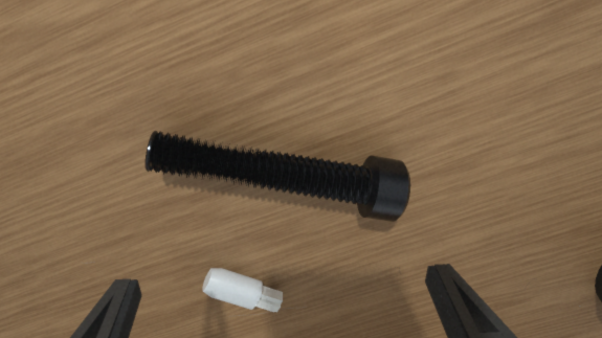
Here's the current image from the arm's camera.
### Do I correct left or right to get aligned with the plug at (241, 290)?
left

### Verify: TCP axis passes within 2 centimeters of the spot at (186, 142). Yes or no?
no

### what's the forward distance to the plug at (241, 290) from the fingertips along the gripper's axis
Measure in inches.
3.1 inches

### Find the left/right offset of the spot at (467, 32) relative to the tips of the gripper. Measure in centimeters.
8.5 centimeters to the right

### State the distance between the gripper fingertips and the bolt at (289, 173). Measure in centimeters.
7.1 centimeters

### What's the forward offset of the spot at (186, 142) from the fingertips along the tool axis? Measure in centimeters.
7.6 centimeters

